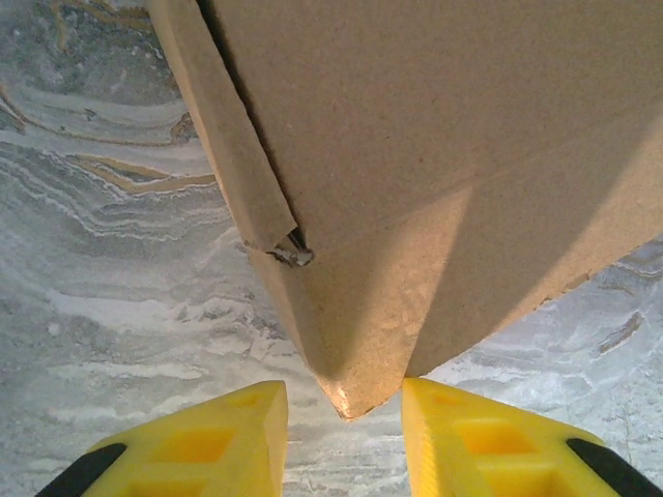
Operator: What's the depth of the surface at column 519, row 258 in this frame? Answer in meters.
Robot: 0.090 meters
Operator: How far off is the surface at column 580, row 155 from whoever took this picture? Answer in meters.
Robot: 0.087 meters
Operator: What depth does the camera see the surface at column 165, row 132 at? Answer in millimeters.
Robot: 100 millimeters
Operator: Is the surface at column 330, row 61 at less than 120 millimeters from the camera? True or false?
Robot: true
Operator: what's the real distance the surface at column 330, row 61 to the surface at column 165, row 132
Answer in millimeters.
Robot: 51 millimeters
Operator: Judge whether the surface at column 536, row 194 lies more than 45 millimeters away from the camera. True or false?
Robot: true
